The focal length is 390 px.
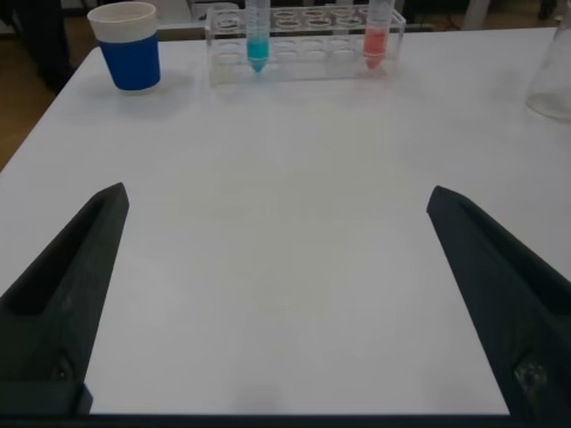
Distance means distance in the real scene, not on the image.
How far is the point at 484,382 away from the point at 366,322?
0.071 metres

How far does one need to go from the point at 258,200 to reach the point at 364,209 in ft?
0.295

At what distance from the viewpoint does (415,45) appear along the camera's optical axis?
0.601 meters

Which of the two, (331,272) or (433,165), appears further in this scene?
(433,165)

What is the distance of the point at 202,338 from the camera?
9.38 inches

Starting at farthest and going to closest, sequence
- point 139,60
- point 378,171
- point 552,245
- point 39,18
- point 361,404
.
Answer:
point 39,18 → point 139,60 → point 378,171 → point 552,245 → point 361,404

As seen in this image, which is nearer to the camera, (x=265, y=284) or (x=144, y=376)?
(x=144, y=376)

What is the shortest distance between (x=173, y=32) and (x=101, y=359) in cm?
203.3

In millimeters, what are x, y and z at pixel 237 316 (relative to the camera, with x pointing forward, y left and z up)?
(251, 32, -68)

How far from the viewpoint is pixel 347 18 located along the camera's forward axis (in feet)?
1.645

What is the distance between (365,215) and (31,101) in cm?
222.1

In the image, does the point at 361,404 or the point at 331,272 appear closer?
the point at 361,404

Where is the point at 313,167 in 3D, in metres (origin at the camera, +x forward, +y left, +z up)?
(0.371, -0.026, 0.045)

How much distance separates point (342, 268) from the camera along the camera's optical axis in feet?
0.934

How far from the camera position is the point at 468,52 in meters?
0.585

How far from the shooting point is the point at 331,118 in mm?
437

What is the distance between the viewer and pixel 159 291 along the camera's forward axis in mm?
261

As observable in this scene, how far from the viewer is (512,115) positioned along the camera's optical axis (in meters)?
0.455

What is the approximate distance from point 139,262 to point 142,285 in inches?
0.88

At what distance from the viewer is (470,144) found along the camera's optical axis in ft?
1.343

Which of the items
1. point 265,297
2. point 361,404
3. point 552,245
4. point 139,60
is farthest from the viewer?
point 139,60

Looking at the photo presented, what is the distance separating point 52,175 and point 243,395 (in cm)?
27.6

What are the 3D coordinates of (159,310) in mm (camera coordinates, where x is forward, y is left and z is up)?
(250, 84, -65)
